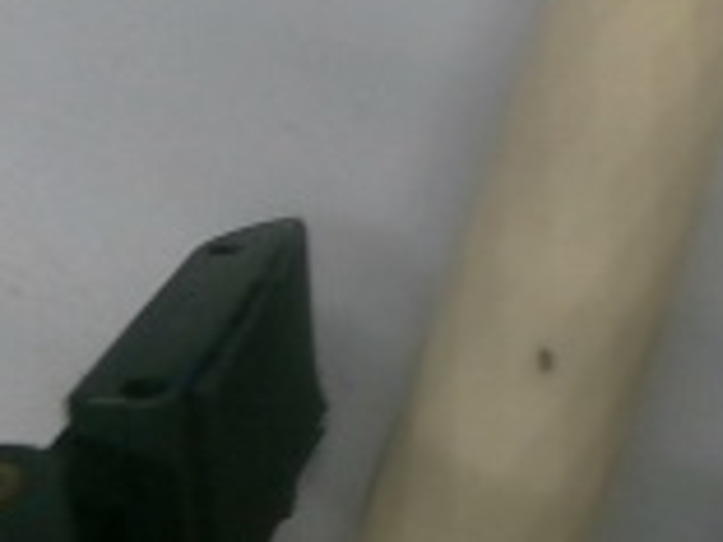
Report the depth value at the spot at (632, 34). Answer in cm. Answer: 9.6
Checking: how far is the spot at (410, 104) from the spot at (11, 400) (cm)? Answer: 5.4
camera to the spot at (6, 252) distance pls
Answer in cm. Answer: 11.7
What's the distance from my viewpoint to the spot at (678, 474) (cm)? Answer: 10.5
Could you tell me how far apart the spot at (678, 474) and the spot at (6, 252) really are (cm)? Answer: 7.7
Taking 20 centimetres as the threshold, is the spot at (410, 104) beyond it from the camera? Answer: No.
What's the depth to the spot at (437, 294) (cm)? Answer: 11.2
